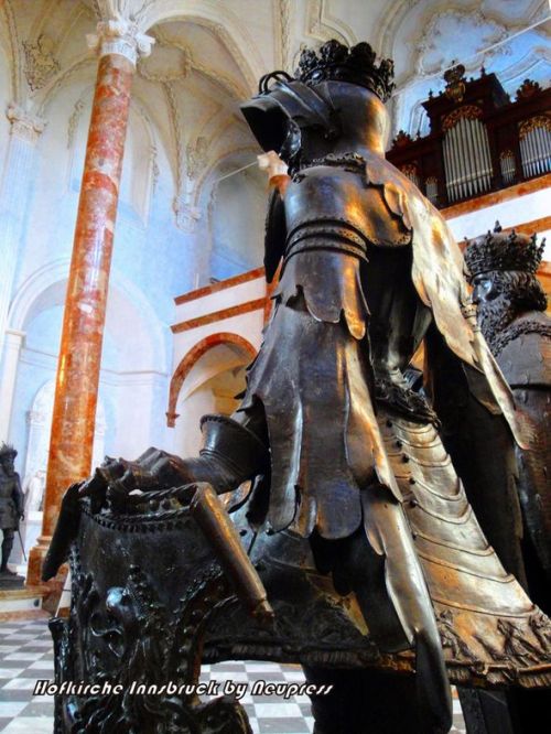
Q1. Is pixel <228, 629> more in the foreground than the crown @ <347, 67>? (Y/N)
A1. Y

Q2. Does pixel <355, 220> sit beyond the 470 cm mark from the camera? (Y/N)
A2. N

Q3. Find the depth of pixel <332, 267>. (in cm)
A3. about 226.1 cm

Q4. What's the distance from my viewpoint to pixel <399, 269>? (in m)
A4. about 2.493 m

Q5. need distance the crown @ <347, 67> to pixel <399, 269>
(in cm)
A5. about 73.0 cm

